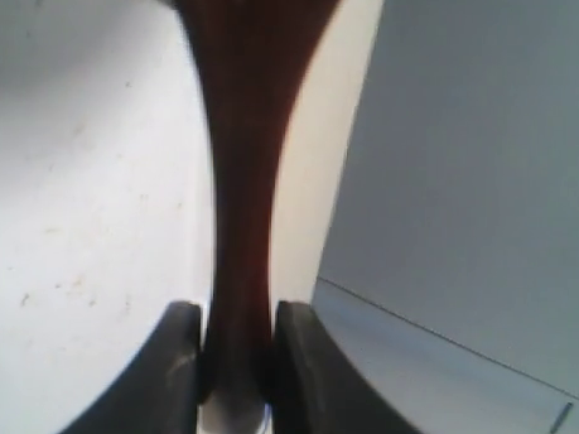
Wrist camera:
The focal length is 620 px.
How far is the spoon near <242, 145> from point <28, 225>? Answer in a sentence.
My estimate is 135 mm.

Is point <28, 225> farther from the camera than the spoon near <242, 145>, or is it the other way around? Answer in a sentence.
I'd go with point <28, 225>.

Where along the depth axis is point <438, 352>, counting from the camera? Tell me briefly.
Roughly 1031 mm.

